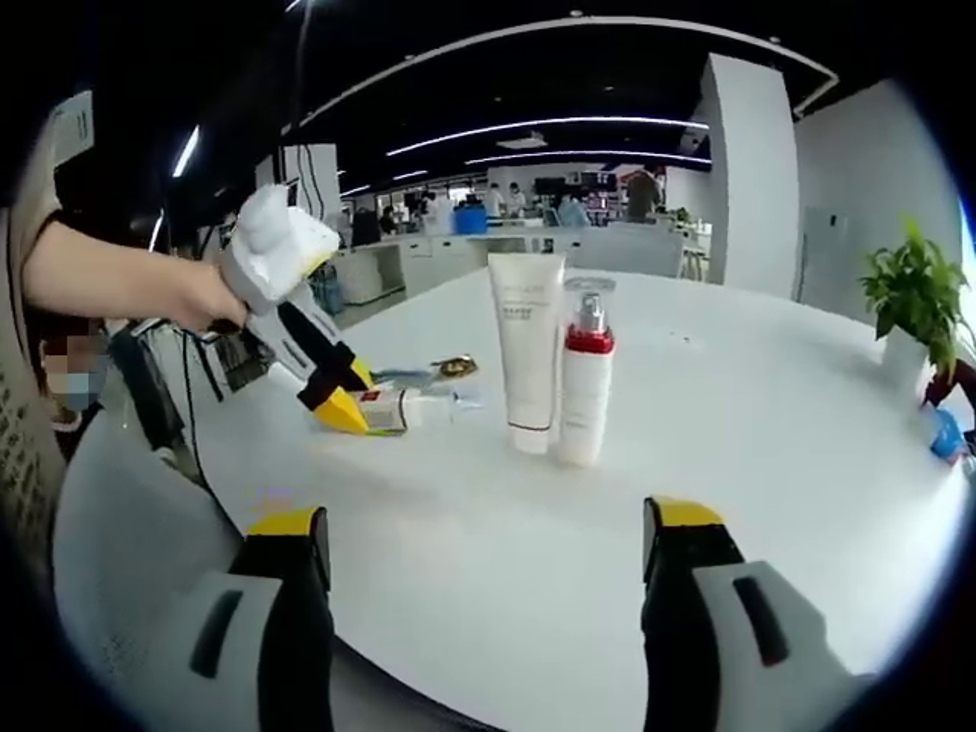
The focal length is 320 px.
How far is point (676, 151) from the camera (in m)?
3.647
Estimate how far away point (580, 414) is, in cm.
25.3
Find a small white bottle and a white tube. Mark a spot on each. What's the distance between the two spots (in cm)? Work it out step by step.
Small white bottle: at (587, 354), depth ≈ 22.8 cm
White tube: at (526, 281), depth ≈ 23.8 cm
Gap in the image plane ≈ 7.1 cm
Depth gap = 23.8 - 22.8 = 1.0 cm
Distance = sqrt(gap in the image plane^2 + depth gap^2) = sqrt(7.1^2 + 1.0^2) = 7.2 cm
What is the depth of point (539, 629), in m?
0.150
